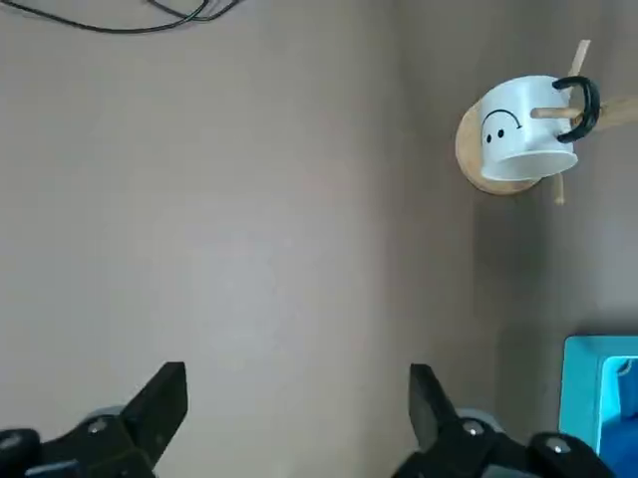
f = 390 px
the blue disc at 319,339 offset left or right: not found
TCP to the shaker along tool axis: not visible
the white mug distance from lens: 38 cm
